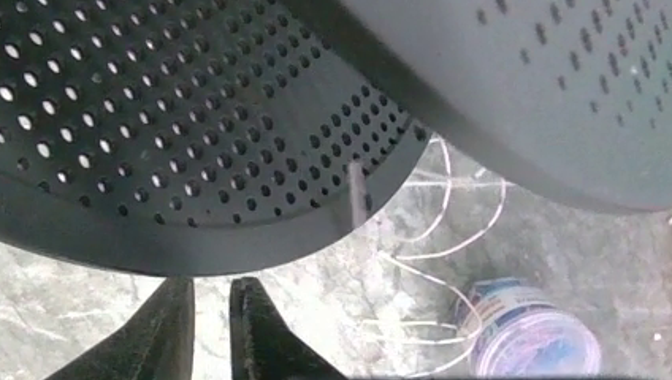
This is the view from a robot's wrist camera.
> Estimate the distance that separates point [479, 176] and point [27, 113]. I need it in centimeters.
I get 29.9 centimeters.
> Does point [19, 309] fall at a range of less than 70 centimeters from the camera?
yes
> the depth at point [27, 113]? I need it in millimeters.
Maybe 91 millimeters.
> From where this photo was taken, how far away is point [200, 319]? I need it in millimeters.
Close to 358 millimeters.
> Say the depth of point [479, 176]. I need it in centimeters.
The camera is 36.7 centimeters from point [479, 176].
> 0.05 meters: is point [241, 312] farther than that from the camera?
yes
